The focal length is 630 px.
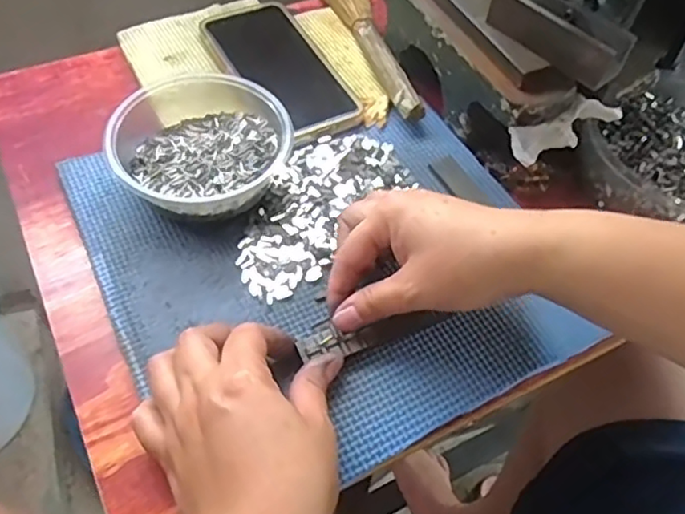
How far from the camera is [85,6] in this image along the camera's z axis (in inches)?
26.31

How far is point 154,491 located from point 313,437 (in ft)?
0.323

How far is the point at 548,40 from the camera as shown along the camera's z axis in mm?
403

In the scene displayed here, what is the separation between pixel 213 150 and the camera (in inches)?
16.53

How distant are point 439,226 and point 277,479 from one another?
0.142 m

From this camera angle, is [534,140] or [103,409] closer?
[103,409]

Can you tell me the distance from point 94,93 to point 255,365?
312 millimetres

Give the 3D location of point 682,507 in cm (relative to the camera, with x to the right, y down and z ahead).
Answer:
(23.7, 17.5, 44.8)

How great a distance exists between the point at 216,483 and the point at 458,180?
26.8 cm

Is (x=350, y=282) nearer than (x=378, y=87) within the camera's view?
Yes

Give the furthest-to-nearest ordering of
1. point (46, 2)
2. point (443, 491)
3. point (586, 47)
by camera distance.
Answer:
point (443, 491)
point (46, 2)
point (586, 47)

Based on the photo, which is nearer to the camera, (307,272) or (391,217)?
(391,217)

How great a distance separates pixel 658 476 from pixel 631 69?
1.081 feet

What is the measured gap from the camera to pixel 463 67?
0.440 metres

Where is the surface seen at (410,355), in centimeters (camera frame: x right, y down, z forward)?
(4.0, 5.8, 37.0)

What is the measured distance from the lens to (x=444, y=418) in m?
0.356

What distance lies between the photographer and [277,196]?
0.422m

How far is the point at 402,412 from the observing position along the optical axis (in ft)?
1.154

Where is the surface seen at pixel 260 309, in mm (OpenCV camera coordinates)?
(-49, 31, 378)

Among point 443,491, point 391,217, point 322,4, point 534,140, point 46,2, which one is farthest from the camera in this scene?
point 443,491

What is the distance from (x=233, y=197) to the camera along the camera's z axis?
15.46 inches

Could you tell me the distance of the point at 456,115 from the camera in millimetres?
466
